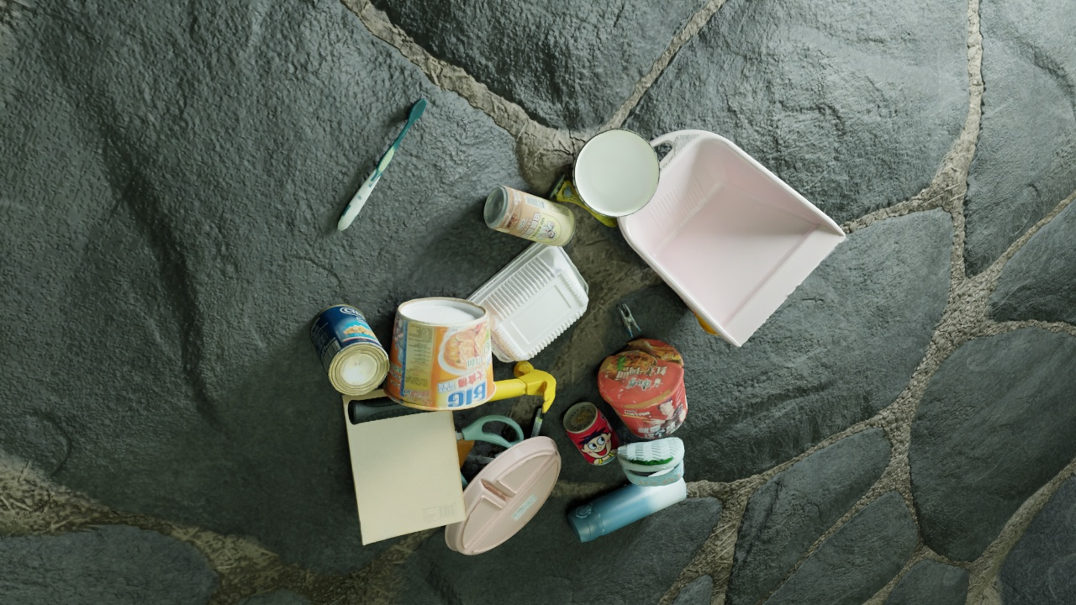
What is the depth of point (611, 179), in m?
1.014
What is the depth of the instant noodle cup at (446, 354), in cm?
101.6
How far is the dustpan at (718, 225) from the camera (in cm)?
107.0
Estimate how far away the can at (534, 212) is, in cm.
103.3
